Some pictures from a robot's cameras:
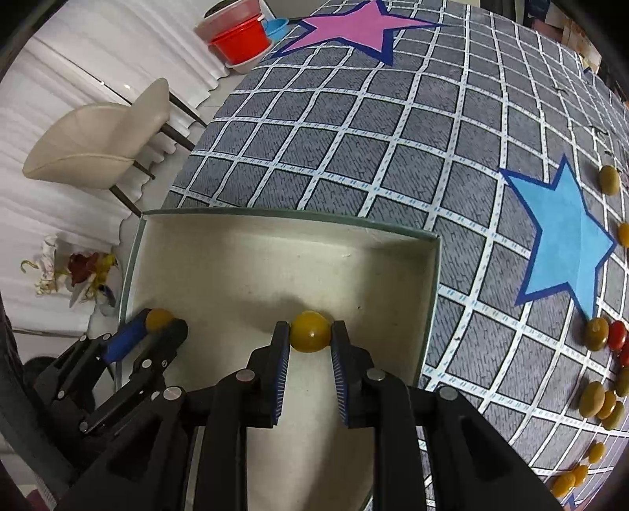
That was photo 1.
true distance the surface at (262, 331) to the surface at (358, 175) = 11.5 cm
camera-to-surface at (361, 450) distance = 10.9 cm
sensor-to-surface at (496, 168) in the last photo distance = 11.4 cm
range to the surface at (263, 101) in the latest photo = 19.0 cm
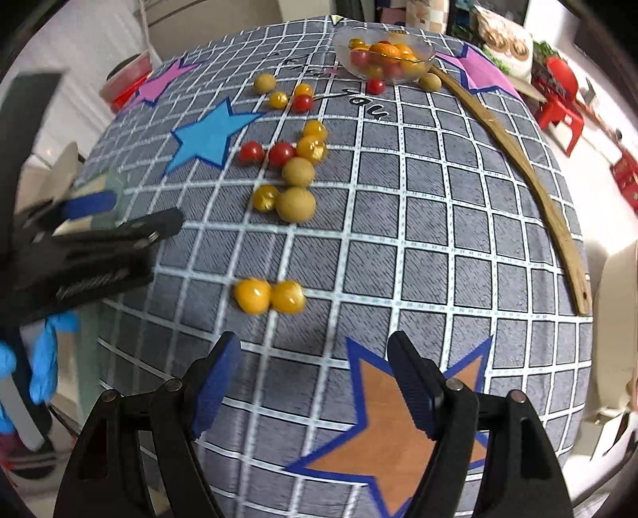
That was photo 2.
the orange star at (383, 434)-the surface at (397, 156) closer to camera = the orange star at (383, 434)
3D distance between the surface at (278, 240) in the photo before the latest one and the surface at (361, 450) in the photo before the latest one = 13.9 cm
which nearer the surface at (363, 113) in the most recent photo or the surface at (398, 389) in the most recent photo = the surface at (398, 389) in the most recent photo
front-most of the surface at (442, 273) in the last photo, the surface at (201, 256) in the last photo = the surface at (442, 273) in the last photo
